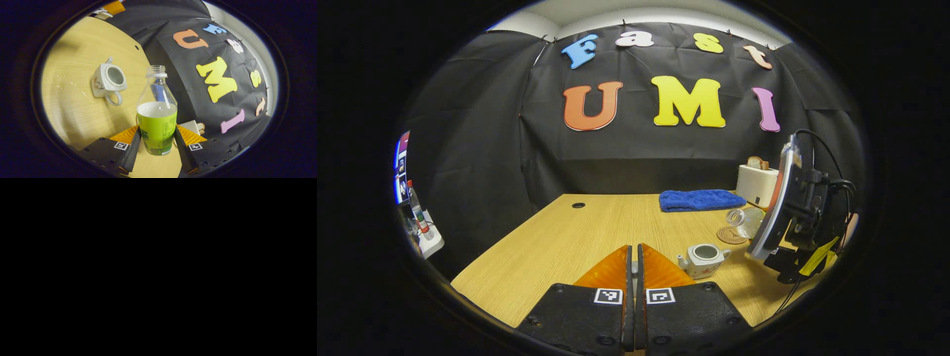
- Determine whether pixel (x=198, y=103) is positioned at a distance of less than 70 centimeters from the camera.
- yes
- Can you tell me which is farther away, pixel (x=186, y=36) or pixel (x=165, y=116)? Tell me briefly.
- For pixel (x=186, y=36) versus pixel (x=165, y=116), the deeper object is pixel (x=186, y=36).
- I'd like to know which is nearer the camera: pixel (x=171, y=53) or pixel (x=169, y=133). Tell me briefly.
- Of pixel (x=171, y=53) and pixel (x=169, y=133), nearest the camera position is pixel (x=169, y=133).
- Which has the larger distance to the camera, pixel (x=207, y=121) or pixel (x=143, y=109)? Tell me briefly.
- Ranking pixel (x=207, y=121) and pixel (x=143, y=109) by depth, the farther comes out as pixel (x=207, y=121).
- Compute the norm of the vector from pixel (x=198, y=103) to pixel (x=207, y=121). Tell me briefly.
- The 3D distance between pixel (x=198, y=103) and pixel (x=207, y=121) comes to 20.4 centimeters.
